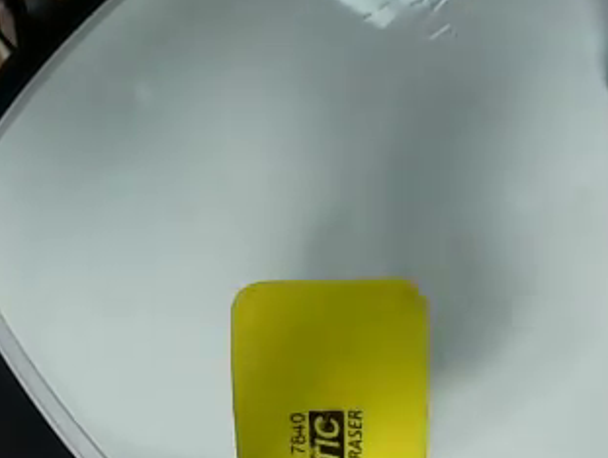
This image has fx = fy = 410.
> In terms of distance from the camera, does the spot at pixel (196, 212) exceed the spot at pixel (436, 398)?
Yes.
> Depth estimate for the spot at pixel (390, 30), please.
Approximately 202 millimeters.
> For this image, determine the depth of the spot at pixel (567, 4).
Approximately 196 millimeters.
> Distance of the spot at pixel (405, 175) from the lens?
Approximately 184 millimeters.
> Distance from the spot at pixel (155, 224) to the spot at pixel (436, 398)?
Approximately 156 millimeters.
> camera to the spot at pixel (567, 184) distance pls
Approximately 174 millimeters.
